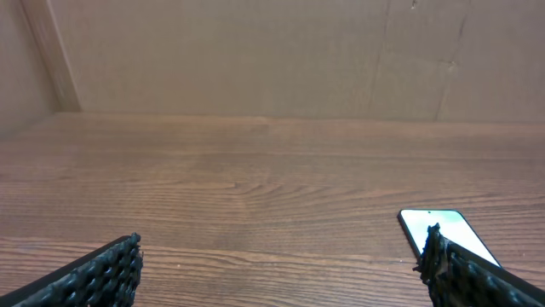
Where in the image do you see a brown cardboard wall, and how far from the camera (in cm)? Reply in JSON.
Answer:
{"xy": [255, 51], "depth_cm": 56.3}

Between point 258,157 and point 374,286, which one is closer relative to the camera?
point 374,286

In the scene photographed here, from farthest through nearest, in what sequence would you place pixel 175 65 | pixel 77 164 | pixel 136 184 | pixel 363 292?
pixel 175 65
pixel 77 164
pixel 136 184
pixel 363 292

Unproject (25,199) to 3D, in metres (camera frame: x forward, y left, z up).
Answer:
(0.381, 0.344, -0.064)

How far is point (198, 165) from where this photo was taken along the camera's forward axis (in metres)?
0.455

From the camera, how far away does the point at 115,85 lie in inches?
24.44

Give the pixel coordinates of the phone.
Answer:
[443,232]

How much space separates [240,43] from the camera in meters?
0.557

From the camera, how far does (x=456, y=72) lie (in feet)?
1.823

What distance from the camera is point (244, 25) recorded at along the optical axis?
0.541 meters

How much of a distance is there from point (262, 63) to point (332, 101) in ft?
0.556

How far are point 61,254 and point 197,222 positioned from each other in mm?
147

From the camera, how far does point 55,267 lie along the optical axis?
0.940 ft

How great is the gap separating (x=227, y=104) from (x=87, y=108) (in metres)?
0.343

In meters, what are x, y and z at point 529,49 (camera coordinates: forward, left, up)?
(0.525, -0.489, 0.201)

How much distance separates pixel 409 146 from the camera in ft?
1.653

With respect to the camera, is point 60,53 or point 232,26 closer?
point 232,26

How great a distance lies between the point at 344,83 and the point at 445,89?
0.210 metres

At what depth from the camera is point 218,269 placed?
284 mm
